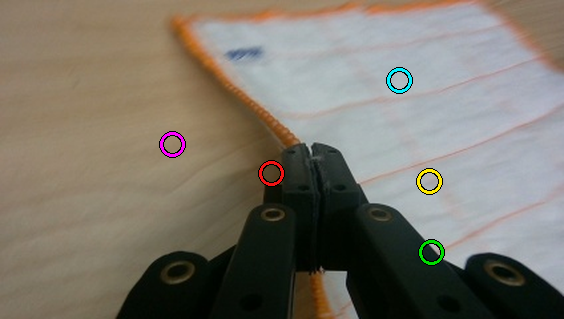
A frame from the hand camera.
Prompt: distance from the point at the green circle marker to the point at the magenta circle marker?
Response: 11.8 cm

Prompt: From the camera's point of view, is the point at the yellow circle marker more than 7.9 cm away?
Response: Yes

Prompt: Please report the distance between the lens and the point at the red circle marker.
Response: 14.2 cm

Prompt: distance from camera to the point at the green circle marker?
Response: 6.0 cm

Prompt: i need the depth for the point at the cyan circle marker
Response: 19.7 cm

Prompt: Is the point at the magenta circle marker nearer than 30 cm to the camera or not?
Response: Yes

